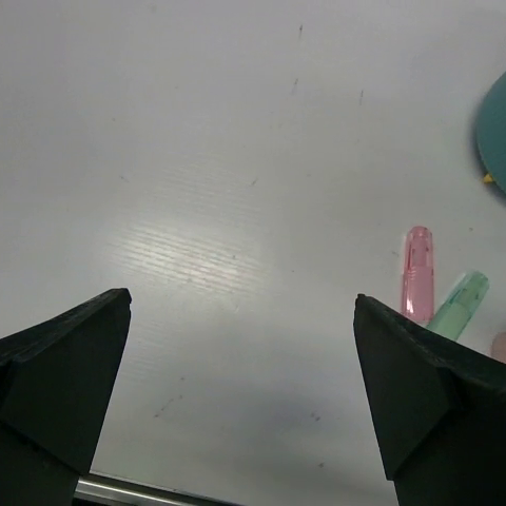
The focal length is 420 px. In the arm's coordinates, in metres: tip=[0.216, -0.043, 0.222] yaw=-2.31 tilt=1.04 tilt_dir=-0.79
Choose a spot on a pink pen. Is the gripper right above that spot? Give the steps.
Pink pen: at (419, 263)
Where the gripper would land: (225, 313)
Error right in the image ≈ 0.168 m
Error up in the image ≈ 0.046 m
Image right, in the arm's axes = (cos(yaw), sin(yaw)) = (cos(-2.31), sin(-2.31)) = (-0.674, -0.739)
Image up, in the arm's axes = (-sin(yaw), cos(yaw)) = (0.739, -0.674)
Move = error right · image right + error up · image up = 0.168 · (-0.674, -0.739) + 0.046 · (0.739, -0.674) = (-0.079, -0.155) m
Goal = tip + move = (0.216, -0.043) + (-0.079, -0.155) = (0.137, -0.198) m
Length of the move = √((-0.079)² + (-0.155)²) = 0.174 m
Lined up (within 0.02 m)? 0.174 ≥ 0.02, so no
